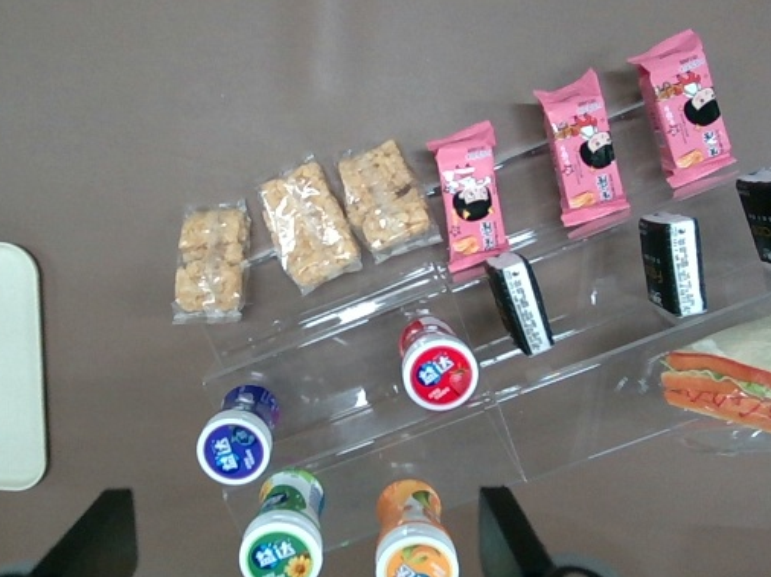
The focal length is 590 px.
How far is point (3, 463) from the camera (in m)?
0.621
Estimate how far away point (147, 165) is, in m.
0.572
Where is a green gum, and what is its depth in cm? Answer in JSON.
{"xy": [282, 541], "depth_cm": 38.2}
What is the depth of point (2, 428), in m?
0.615
